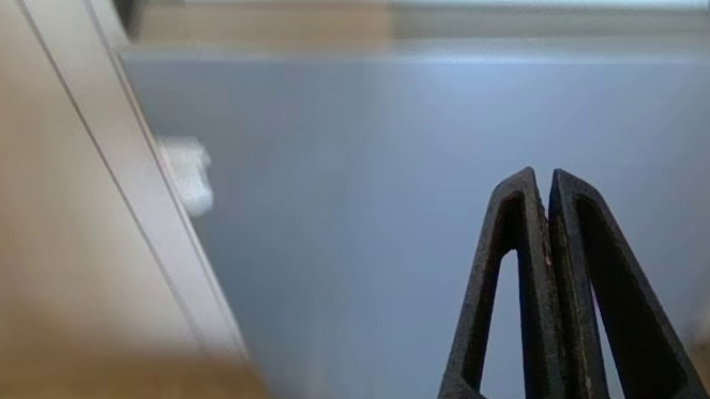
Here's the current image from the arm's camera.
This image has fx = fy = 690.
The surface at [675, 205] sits 681mm from the camera.
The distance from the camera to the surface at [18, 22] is 634mm.
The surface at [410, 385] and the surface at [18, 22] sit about 690mm from each other.
